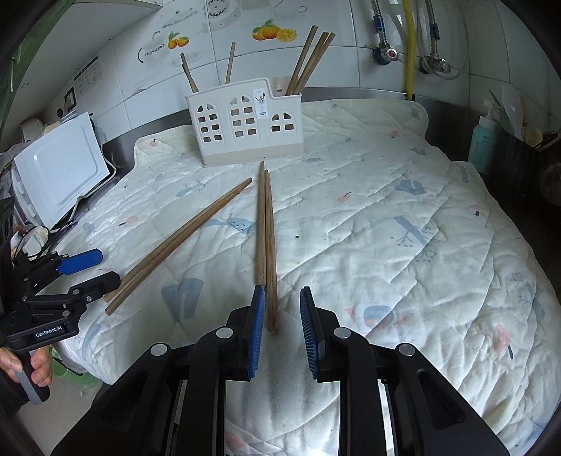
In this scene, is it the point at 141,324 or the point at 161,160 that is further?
the point at 161,160

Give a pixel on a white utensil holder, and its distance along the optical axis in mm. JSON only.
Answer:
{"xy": [244, 126], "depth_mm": 317}

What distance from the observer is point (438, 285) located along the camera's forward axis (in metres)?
0.129

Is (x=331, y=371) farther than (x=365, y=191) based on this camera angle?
No

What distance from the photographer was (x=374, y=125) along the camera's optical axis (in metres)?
0.406

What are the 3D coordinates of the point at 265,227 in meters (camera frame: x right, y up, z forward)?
(-0.013, 0.011, 0.201)

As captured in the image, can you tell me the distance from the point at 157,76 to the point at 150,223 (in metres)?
0.471

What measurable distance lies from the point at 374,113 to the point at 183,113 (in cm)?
46.7

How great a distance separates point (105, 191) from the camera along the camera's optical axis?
471mm

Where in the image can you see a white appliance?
(60, 168)

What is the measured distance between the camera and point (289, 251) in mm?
180

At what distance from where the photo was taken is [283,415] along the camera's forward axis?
0.287 ft

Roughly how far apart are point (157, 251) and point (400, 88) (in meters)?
0.577

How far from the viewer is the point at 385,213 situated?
20.0 cm

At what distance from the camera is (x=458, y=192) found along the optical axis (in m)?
0.213

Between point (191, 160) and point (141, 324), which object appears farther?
point (191, 160)

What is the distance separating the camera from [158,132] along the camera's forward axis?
47.3 centimetres

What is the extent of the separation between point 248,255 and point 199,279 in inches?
1.84

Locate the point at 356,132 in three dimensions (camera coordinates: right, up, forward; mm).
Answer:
(171, 239, 419)
